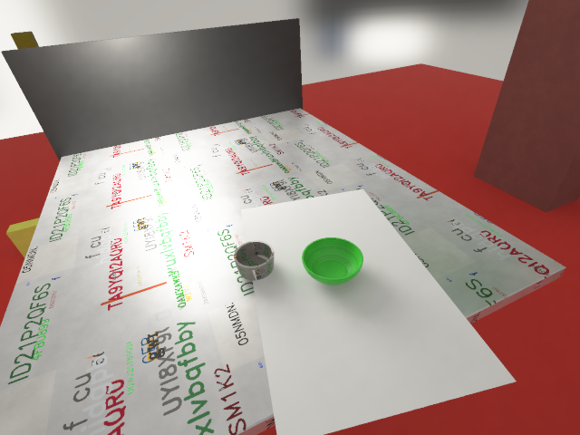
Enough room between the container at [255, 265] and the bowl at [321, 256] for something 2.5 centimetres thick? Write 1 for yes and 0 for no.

1

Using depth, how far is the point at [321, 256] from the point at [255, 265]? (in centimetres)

12.7

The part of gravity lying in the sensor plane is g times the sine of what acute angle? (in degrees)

54

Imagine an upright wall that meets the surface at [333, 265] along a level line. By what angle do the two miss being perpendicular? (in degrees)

1

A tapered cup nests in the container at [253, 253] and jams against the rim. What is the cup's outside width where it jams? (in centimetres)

6.6

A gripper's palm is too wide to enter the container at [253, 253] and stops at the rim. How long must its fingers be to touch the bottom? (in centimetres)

3.1

